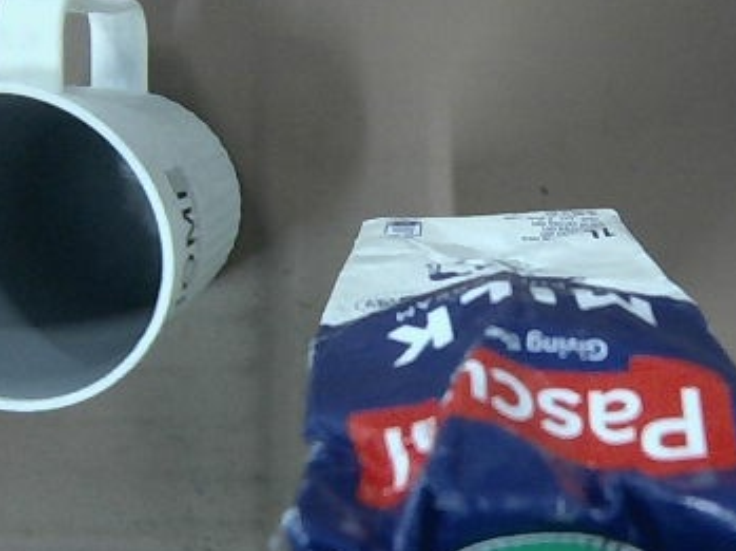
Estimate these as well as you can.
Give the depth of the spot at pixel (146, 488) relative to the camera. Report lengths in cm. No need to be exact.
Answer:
Roughly 37 centimeters.
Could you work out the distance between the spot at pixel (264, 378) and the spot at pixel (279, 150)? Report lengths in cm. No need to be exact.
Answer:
Roughly 8 centimeters.
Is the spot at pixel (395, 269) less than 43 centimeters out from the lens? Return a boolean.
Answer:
True
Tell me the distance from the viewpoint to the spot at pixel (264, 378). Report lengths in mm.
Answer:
Roughly 358 millimeters.
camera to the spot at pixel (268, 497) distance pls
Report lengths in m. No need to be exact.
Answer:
Roughly 0.37 meters.
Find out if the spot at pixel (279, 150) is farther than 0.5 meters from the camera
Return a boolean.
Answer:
False
